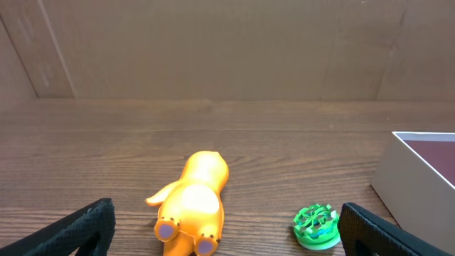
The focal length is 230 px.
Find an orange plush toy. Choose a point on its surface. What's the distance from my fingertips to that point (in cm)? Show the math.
Where the fingertips would meet: pixel (226, 210), depth ~ 9.5 cm
Orange plush toy: pixel (188, 227), depth ~ 20.9 cm
Forward = object depth - fingertip depth = 20.9 - 9.5 = 11.4 cm
Right of the fingertips ~ -3.5 cm
Down from the fingertips ~ 5.6 cm
Straight-line distance = sqrt(forward**2 + right**2 + down**2) = sqrt(11.4**2 + (-3.5)**2 + 5.6**2) = 13.2 cm
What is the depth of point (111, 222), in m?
0.093
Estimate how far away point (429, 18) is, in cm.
50.5
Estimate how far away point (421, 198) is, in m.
0.238
